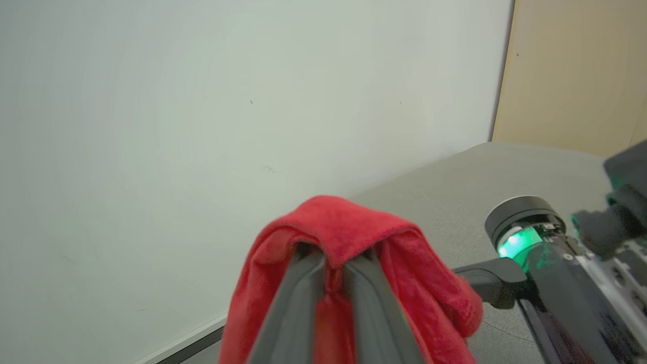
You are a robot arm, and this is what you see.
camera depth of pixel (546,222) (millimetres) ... 159
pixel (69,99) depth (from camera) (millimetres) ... 428
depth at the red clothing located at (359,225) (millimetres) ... 95
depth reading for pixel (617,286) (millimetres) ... 103
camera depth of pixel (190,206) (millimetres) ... 588
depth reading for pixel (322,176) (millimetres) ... 813
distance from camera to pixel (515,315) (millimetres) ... 349
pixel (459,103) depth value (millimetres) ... 1230
